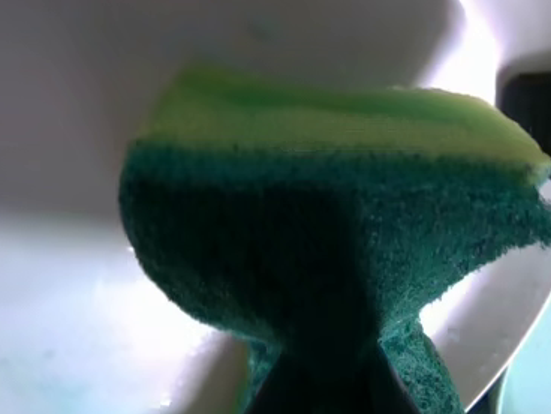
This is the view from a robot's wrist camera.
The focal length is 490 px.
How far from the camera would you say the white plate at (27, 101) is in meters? 0.09
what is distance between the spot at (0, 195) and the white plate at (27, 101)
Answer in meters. 0.02
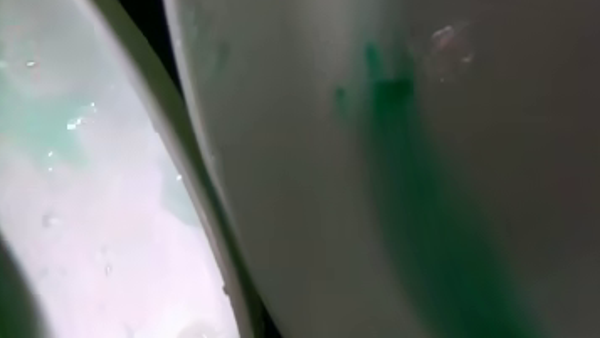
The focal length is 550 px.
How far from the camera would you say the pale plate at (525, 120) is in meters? 0.07
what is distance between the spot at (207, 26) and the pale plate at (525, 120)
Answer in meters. 0.04
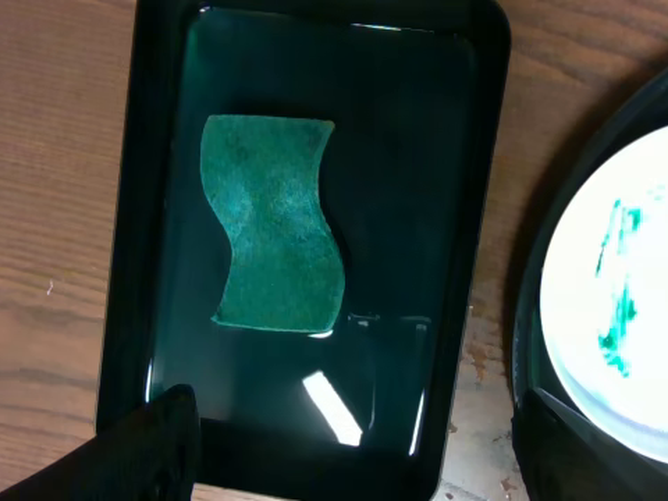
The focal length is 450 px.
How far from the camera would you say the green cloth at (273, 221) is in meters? 0.25
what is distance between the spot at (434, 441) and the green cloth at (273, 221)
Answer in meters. 0.16
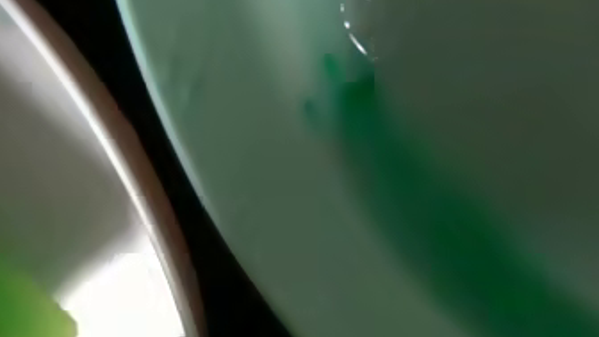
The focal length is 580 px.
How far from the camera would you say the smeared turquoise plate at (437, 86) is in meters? 0.07
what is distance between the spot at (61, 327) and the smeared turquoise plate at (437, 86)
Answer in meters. 0.06
